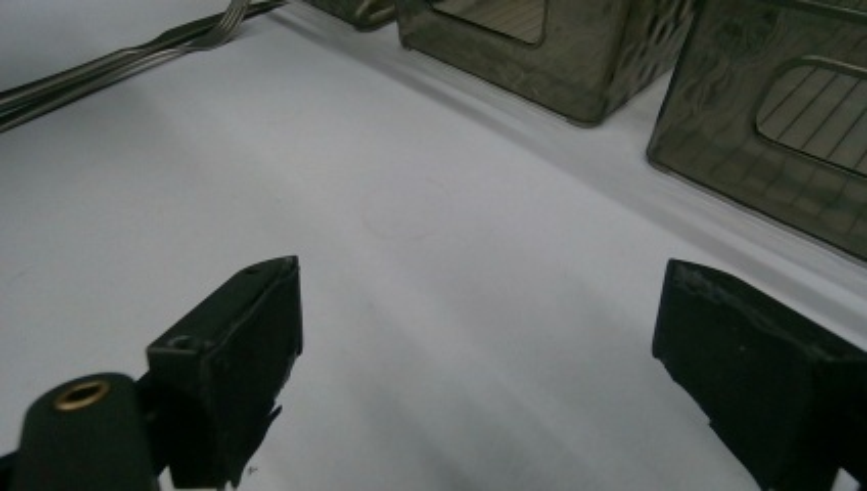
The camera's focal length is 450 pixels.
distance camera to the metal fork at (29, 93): 273 mm
